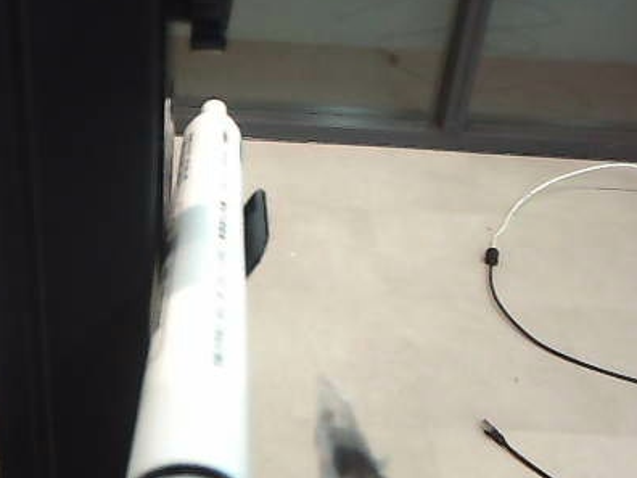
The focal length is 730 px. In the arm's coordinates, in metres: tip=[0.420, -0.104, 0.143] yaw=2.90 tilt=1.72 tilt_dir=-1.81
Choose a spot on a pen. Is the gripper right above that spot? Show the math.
Pen: pixel (197, 321)
Where the gripper would land: (154, 427)
Error right in the image ≈ 0.004 m
Error up in the image ≈ 0.018 m
Image right, in the arm's axes = (cos(yaw), sin(yaw)) = (cos(2.90), sin(2.90)) = (-0.971, 0.239)
Image up, in the arm's axes = (-sin(yaw), cos(yaw)) = (-0.239, -0.971)
Move = error right × image right + error up × image up = 0.004 × (-0.971, 0.239) + 0.018 × (-0.239, -0.971) = (-0.008, -0.017) m
Target = tip + move = (0.420, -0.104) + (-0.008, -0.017) = (0.412, -0.121) m
Length of the move = √((-0.008)² + (-0.017)²) = 0.019 m
Lined up (within 0.02 m)? 0.019 < 0.02, so yes
